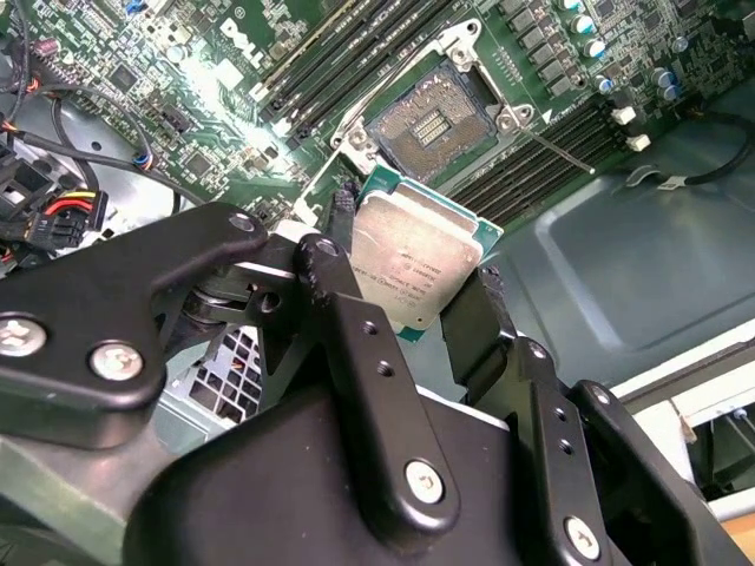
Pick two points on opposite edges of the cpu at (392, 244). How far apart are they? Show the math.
True size ≈ 4.2 cm
Opposite edges: (352, 219), (460, 287)
Apparent size = sqrt((460 - 352)^2 + (287 - 219)^2) = 128 px
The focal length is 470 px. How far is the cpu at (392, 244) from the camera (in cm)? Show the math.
Distance from the camera = focal length * true size / apparent size = 470 * 4.2 / 128 = 15.4 cm
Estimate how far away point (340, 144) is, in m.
0.271
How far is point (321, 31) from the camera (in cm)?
24.1
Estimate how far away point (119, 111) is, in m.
0.264
